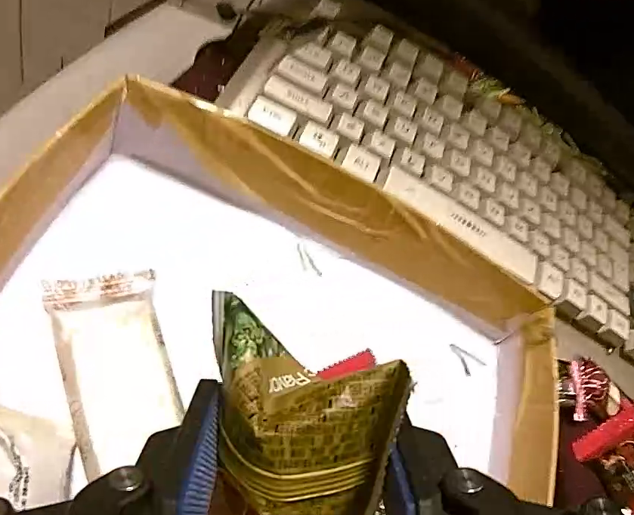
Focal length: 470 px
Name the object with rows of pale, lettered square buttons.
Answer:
A computer keyboard
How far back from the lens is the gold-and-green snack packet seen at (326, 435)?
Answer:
Approximately 10.1 cm.
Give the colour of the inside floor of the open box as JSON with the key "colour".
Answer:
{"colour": "white"}
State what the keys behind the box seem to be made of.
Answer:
They seem to be made of plastic.
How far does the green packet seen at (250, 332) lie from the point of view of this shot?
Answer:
Approximately 12.7 cm.
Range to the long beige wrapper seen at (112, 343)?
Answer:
Approximately 14.5 cm.
